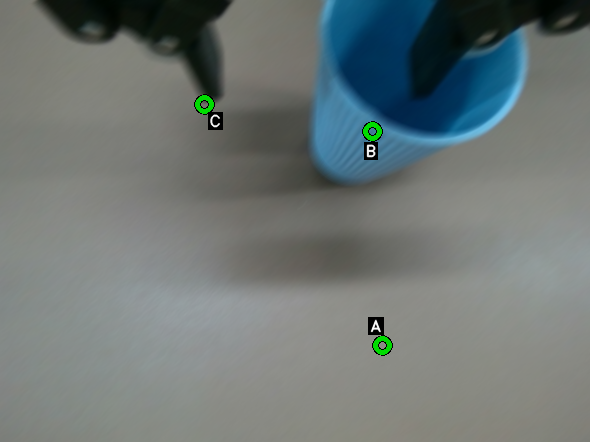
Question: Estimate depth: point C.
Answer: The distance between the lens and point C is 23.7 cm.

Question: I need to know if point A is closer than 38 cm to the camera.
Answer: yes

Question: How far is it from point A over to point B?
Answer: Measured point to point, point A and point B are 14.3 cm apart.

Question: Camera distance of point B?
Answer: From the lens, point B is about 13.6 cm away.

